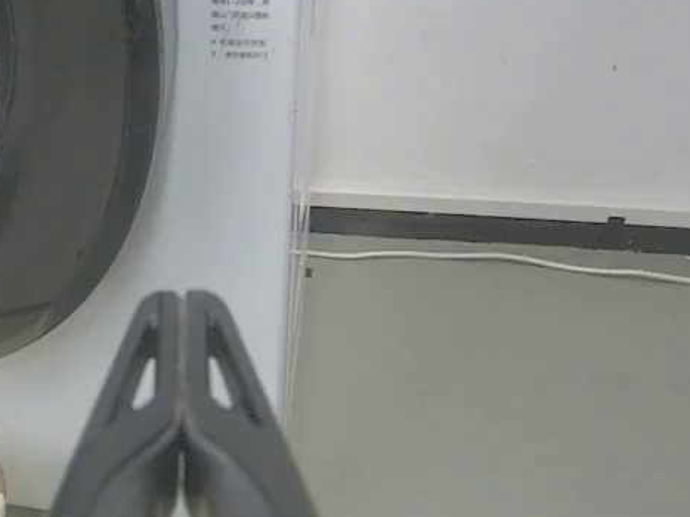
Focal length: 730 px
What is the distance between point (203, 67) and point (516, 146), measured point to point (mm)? 672 millimeters
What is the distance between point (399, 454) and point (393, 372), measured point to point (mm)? 115 millimeters
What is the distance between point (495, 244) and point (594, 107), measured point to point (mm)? 210 millimeters
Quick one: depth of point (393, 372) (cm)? 84.0 centimeters
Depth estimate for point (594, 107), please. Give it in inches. 37.7 inches
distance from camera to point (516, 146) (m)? 0.983 meters
